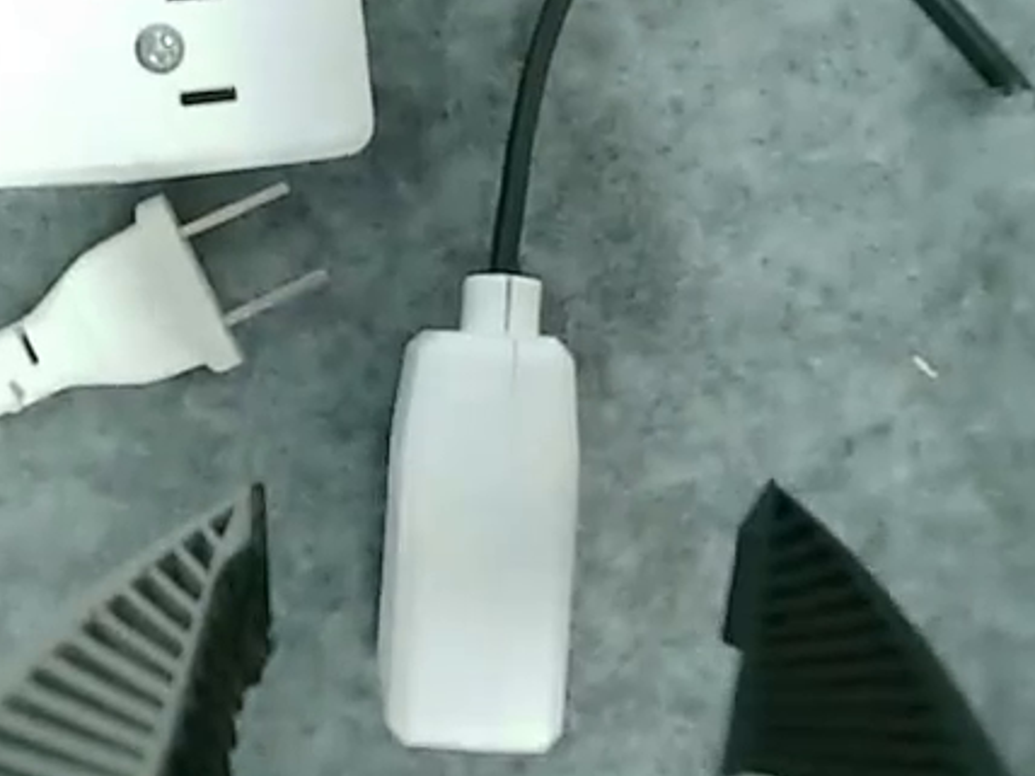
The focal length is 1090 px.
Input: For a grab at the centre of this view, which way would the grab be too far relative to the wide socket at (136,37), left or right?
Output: right
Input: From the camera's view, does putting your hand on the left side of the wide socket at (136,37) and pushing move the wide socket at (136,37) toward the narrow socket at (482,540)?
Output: yes
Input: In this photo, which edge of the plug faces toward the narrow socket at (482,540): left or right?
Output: right
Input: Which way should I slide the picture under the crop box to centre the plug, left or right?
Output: right
